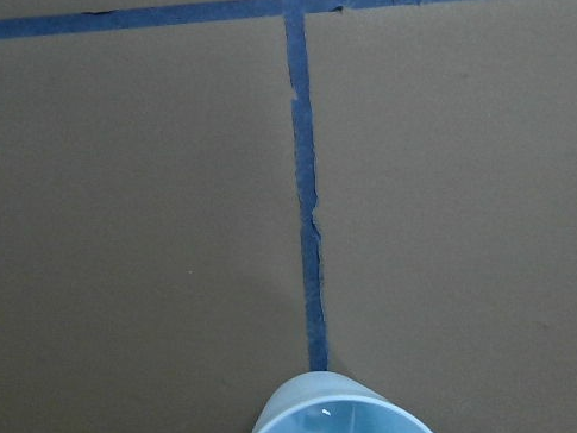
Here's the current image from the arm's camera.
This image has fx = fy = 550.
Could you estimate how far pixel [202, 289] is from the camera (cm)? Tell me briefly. The z-distance from the camera to pixel [202, 289] is 26.1 cm.
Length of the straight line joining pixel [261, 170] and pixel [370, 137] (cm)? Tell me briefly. In the real scene, pixel [261, 170] and pixel [370, 137] are separated by 5.5 cm, point to point.
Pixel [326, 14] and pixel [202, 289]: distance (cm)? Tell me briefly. The actual distance between pixel [326, 14] and pixel [202, 289] is close to 14.6 cm.
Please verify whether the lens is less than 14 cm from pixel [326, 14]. No.
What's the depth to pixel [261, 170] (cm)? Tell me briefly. The camera sees pixel [261, 170] at a depth of 26.5 cm.
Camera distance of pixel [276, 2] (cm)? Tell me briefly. Pixel [276, 2] lies at roughly 27.0 cm from the camera.
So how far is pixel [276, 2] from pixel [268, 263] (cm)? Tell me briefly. From pixel [276, 2] to pixel [268, 263] it is 12.7 cm.
